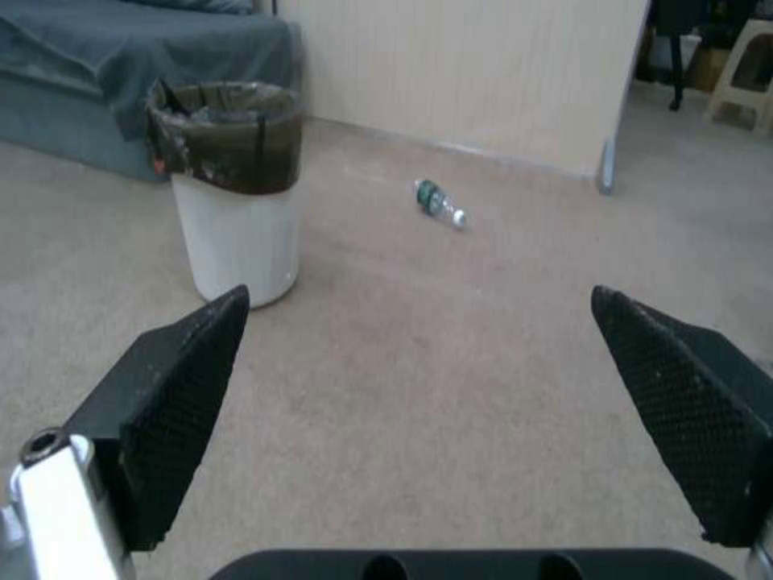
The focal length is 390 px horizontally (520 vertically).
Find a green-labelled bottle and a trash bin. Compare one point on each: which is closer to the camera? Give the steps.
Green-labelled bottle: pixel (440, 204), depth ≈ 101.0 cm
Trash bin: pixel (234, 187), depth ≈ 59.1 cm
Depths: 59.1 < 101.0
Closer to the camera: trash bin
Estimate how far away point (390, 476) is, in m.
0.457
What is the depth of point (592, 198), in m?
1.194
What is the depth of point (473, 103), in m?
1.481
